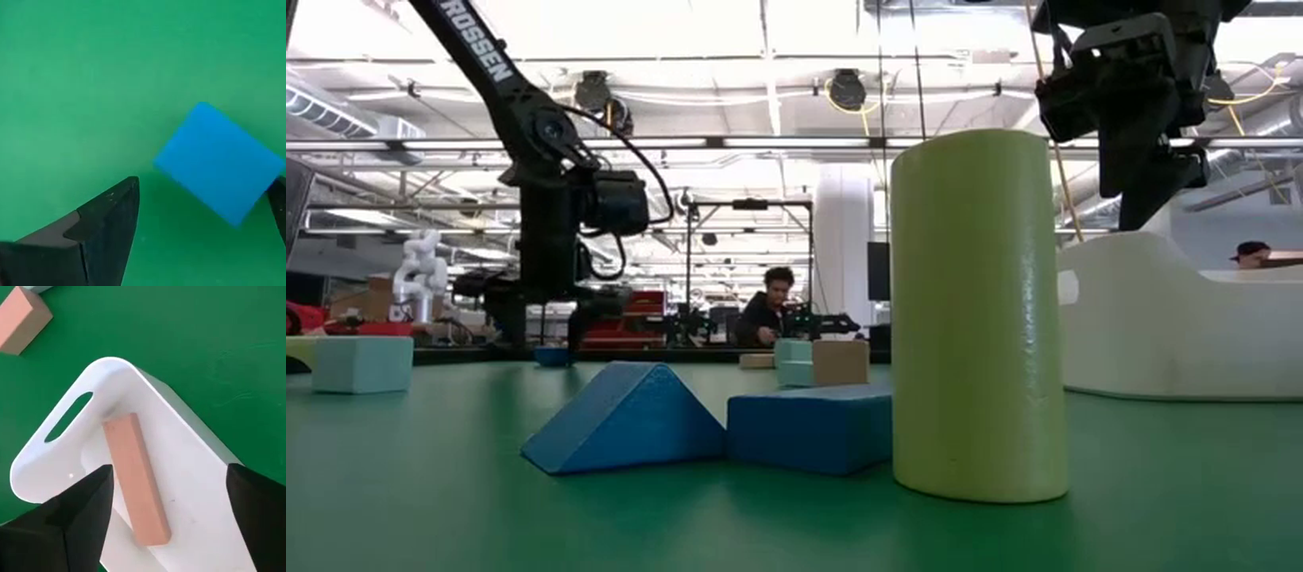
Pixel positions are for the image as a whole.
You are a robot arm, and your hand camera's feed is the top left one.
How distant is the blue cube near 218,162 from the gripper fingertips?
about 20 millimeters

